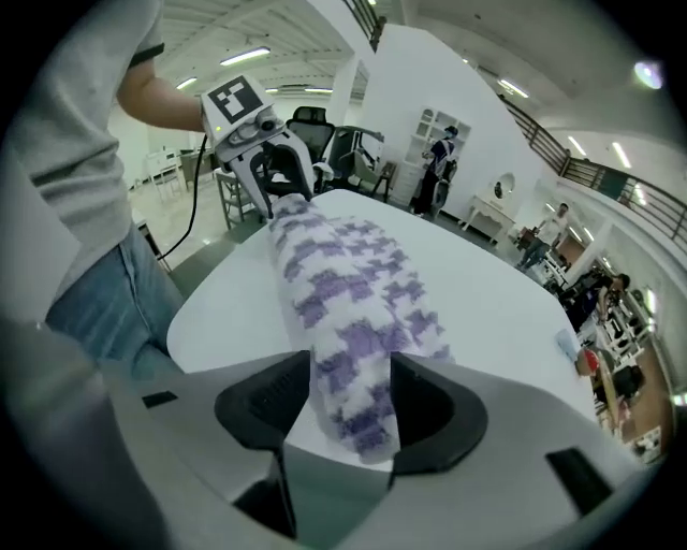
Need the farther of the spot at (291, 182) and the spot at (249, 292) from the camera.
The spot at (291, 182)
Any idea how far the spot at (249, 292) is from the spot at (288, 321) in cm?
7 centimetres
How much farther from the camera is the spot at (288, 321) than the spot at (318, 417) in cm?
6 centimetres
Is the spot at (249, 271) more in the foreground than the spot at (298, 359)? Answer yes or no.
No
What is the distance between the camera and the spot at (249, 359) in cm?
14 centimetres
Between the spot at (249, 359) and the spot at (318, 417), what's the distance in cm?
9 centimetres
